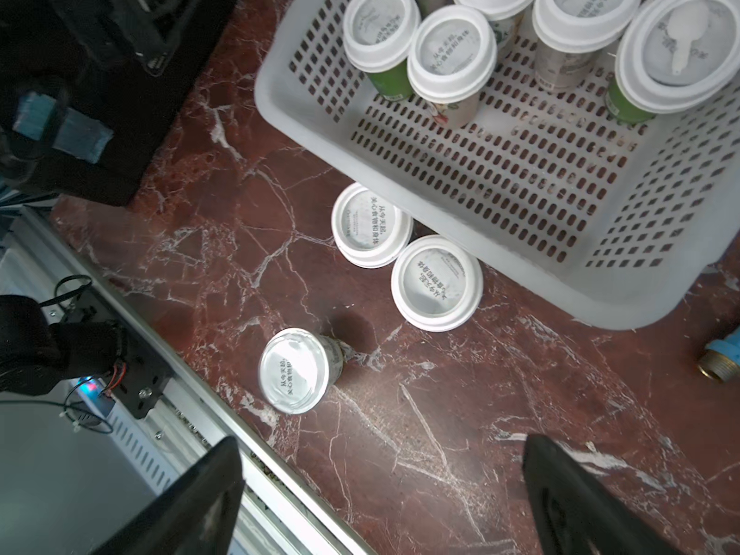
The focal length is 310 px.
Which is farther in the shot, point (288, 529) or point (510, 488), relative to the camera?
point (288, 529)

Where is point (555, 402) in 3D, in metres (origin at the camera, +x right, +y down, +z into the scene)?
(0.166, 0.104, 0.274)

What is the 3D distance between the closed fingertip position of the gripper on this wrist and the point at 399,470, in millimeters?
250

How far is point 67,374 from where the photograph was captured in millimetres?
358

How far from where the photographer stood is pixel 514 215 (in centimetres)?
29.4

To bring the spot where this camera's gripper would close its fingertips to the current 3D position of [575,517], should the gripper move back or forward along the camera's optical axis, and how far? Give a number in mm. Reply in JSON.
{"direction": "back", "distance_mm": 25}

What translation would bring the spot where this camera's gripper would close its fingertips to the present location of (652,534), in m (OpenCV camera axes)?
(0.050, -0.003, -0.038)

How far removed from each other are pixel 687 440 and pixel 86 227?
749 millimetres

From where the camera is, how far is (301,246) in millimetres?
369

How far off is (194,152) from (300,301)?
256 millimetres

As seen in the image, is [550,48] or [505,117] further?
[505,117]

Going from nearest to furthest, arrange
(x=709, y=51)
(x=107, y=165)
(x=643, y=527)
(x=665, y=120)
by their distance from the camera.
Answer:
(x=643, y=527)
(x=709, y=51)
(x=665, y=120)
(x=107, y=165)

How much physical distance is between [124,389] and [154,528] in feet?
1.474

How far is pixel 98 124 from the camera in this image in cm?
37.5

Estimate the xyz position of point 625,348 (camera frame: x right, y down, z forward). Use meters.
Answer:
(0.221, 0.057, 0.261)

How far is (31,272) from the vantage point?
504 mm

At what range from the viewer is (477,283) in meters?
0.233

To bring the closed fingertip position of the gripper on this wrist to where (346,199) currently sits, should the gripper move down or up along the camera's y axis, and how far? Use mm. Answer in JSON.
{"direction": "up", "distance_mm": 113}

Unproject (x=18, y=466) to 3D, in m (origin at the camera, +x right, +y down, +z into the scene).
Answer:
(-0.491, 0.247, 0.459)

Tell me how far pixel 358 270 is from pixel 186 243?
246mm

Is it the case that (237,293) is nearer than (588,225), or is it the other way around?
(588,225)

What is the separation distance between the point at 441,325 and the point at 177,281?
35.7 centimetres

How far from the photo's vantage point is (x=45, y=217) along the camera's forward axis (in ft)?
1.703

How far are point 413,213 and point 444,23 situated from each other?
15.9 cm

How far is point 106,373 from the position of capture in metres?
0.407

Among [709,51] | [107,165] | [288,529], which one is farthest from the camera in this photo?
[107,165]

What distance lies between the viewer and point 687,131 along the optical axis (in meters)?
0.232
